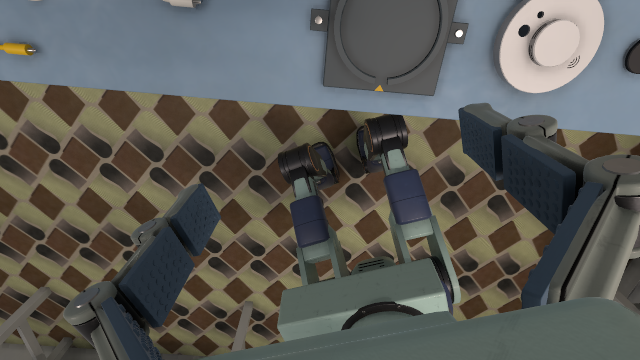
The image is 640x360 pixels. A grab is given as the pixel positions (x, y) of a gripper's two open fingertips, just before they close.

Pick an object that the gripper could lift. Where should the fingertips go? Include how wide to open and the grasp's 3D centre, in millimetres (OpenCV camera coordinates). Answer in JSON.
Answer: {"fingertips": [[537, 75], [565, 8]], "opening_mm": 75, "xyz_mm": [280, -165, 382]}

